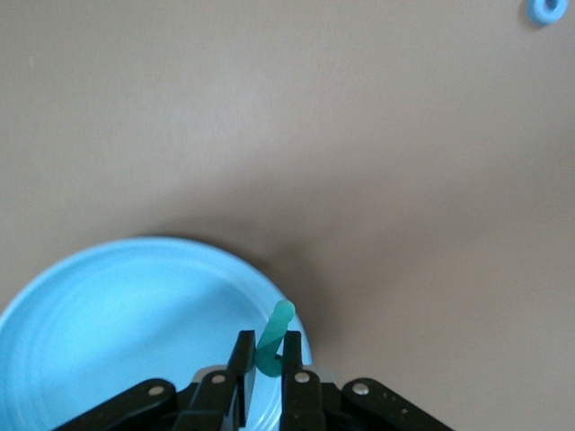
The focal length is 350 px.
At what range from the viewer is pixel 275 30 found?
22.2 cm

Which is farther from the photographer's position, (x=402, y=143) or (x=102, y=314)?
(x=402, y=143)

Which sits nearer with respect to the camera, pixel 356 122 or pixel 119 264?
pixel 119 264

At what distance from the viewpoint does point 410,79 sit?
0.240 m

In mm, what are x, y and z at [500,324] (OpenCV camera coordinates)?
(170, 85, 279)

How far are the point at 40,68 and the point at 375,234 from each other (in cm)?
23.7

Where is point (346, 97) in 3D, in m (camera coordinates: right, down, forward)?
(0.038, -0.082, 0.235)

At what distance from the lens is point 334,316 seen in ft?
0.840

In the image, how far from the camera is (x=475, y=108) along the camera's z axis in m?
0.250

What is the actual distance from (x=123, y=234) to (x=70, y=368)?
9.4 centimetres

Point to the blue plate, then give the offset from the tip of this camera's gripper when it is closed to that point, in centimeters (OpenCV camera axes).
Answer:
(108,315), offset (-10.8, 0.1, 6.1)

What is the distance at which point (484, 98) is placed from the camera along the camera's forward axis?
250 mm

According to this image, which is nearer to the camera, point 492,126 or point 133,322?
point 133,322

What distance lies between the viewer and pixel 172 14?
212 millimetres

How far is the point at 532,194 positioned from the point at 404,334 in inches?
5.78

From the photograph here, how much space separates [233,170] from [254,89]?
54mm

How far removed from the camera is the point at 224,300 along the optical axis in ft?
0.766

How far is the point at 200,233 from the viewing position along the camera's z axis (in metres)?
0.233
